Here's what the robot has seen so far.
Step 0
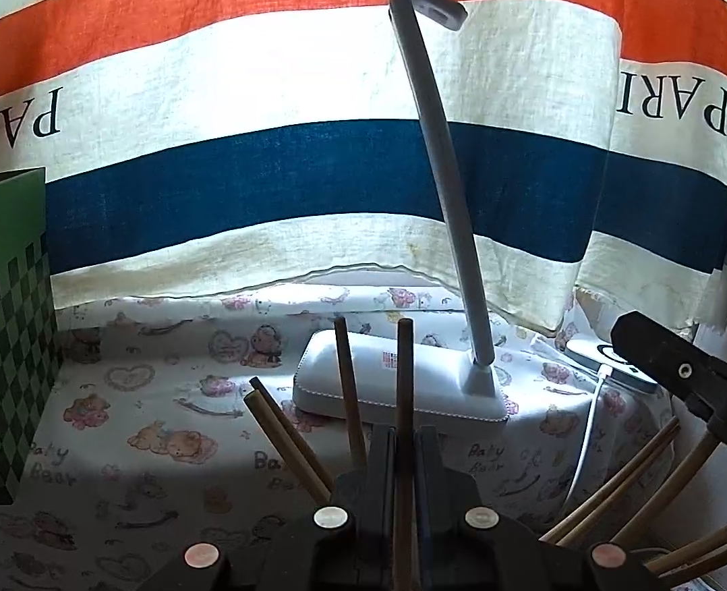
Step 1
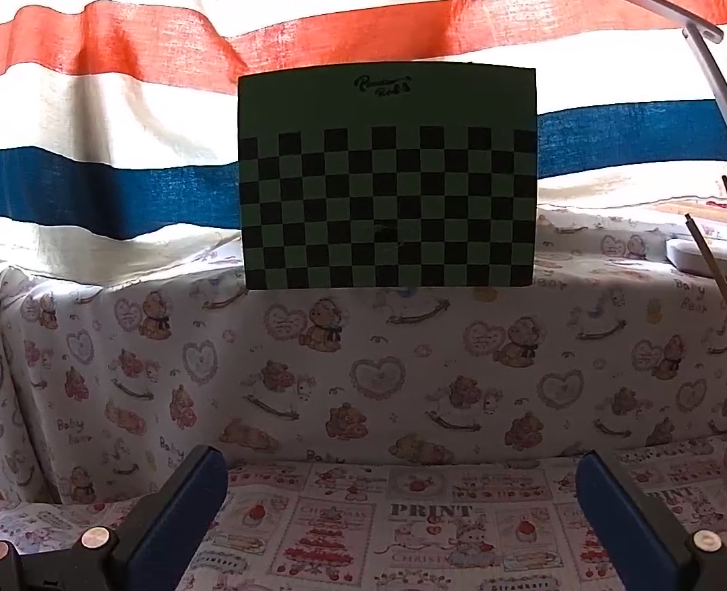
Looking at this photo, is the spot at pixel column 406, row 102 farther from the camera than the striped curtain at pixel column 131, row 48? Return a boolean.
false
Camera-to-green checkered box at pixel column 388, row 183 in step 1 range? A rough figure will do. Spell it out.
twenty-two centimetres
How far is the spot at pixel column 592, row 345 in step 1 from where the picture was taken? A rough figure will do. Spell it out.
twenty-six centimetres
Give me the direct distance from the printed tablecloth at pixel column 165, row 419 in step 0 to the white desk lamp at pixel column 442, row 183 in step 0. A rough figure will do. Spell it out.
twenty centimetres
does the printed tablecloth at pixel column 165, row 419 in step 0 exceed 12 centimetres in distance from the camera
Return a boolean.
true
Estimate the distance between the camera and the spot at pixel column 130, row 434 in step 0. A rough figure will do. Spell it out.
nineteen centimetres
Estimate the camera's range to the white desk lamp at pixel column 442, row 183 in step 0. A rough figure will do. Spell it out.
twenty-one centimetres
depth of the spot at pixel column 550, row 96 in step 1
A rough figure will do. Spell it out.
thirty-three centimetres
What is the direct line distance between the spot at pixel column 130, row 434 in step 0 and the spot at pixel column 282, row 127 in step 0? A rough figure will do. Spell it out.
twenty centimetres
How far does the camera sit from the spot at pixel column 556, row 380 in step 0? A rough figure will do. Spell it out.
thirty-one centimetres
